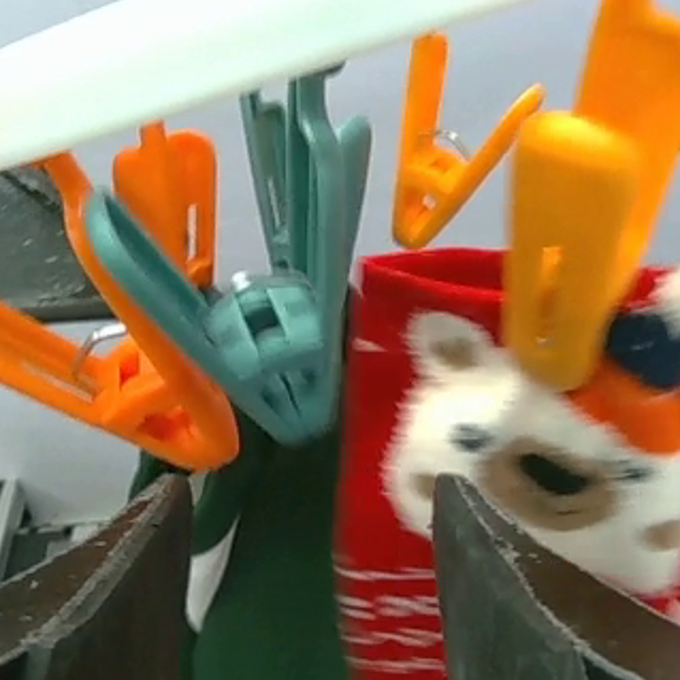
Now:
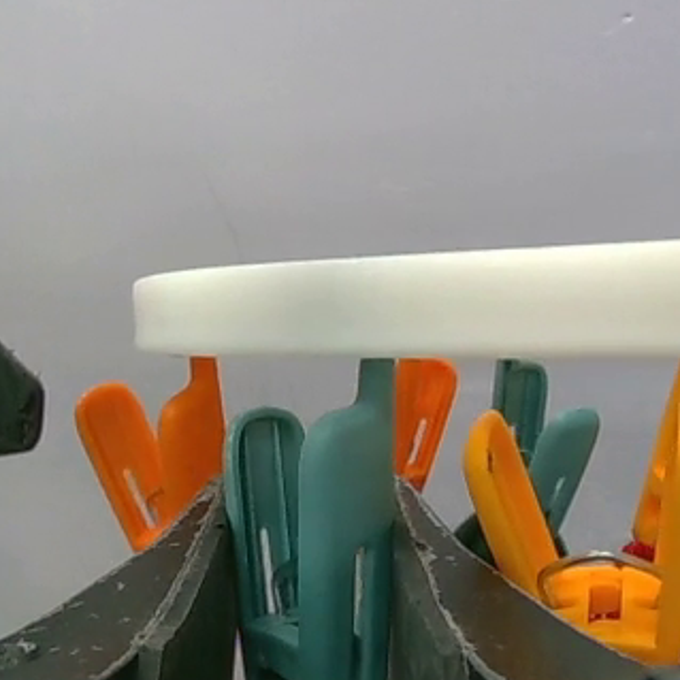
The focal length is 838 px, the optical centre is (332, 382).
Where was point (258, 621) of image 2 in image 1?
moved
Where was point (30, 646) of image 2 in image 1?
on the gripper
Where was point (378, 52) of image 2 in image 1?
out of view
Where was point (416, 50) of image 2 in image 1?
out of view
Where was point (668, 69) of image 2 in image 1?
out of view
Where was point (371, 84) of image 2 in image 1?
out of view
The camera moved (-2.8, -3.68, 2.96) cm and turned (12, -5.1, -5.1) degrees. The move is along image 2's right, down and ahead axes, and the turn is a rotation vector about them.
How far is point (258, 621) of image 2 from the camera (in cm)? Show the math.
In image 1: it moved, so can't triangulate
Estimated depth ≈ 11.7 cm
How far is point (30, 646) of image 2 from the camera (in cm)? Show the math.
In image 1: it moves with the camera, so can't triangulate
Estimated depth ≈ 7.6 cm
